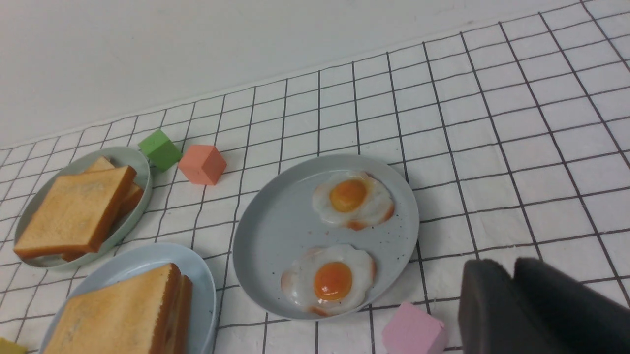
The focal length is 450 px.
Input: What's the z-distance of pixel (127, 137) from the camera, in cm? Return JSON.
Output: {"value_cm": 66.5}
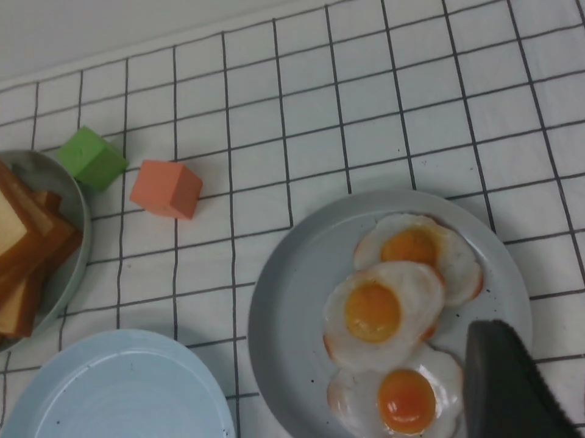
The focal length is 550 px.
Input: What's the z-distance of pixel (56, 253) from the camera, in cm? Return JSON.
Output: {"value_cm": 45.4}
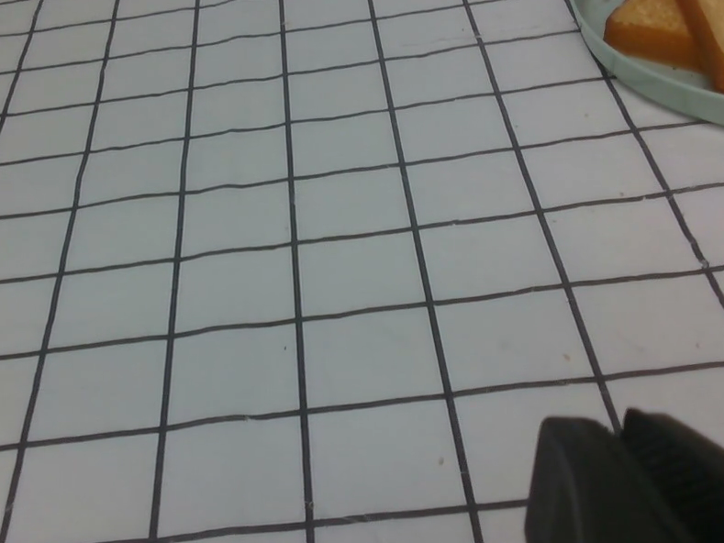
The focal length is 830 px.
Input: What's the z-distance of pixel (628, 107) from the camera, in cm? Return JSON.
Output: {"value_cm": 35.9}
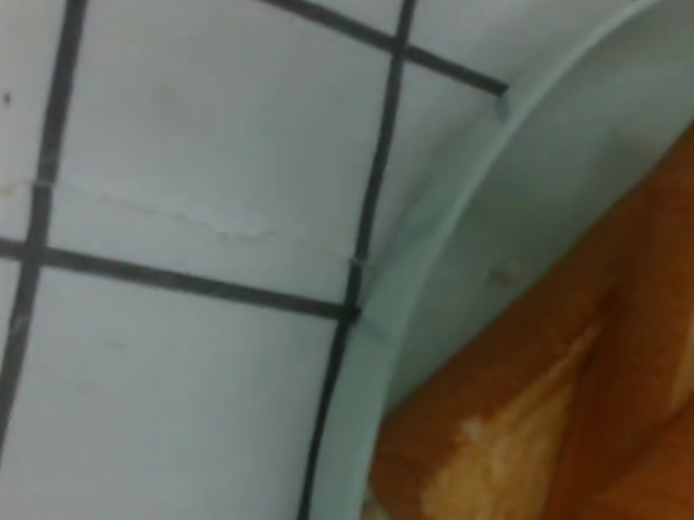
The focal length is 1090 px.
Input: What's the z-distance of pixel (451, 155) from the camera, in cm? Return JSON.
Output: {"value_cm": 16.6}
